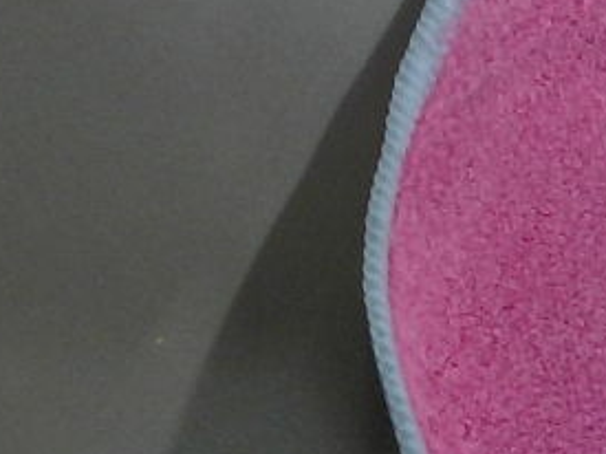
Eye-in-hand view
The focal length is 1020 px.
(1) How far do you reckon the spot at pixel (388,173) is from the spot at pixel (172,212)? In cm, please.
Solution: Roughly 3.8 cm.
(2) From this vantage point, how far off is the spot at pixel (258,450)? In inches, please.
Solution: Roughly 7.1 in.
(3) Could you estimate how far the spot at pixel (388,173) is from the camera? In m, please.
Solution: Roughly 0.180 m.
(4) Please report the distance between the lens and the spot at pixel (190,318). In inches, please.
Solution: Roughly 6.9 in.
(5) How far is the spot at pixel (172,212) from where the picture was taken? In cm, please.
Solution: Roughly 17.1 cm.
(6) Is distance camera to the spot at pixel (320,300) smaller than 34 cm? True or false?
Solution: True.
